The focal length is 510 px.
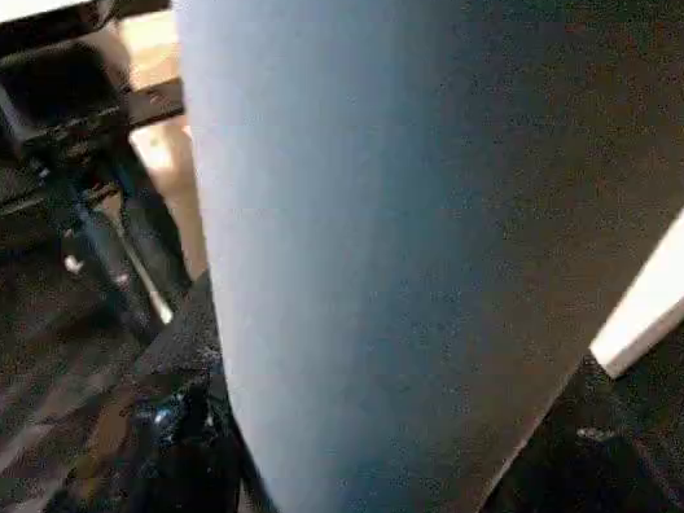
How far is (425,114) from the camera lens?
4.2 cm

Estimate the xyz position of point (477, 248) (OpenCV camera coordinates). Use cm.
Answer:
(1.2, -0.1, 4.8)

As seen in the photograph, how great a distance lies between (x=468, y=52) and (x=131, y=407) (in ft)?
0.194

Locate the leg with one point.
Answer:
[420, 224]

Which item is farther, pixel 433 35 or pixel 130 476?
pixel 130 476

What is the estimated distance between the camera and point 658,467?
63 mm

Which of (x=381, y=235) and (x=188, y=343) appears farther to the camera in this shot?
(x=188, y=343)

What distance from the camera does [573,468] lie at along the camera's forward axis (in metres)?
0.069

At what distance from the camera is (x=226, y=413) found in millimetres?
76

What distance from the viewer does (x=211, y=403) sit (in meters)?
0.074

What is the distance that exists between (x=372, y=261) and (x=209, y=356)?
3.9cm

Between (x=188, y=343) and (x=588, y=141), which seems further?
(x=188, y=343)

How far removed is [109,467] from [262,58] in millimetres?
50

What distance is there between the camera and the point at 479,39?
3.9 centimetres

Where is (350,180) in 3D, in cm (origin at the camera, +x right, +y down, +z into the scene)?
(0.1, -0.7, 4.6)

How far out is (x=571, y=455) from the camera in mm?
70

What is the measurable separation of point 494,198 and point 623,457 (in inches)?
1.63

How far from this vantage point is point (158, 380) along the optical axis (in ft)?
0.237
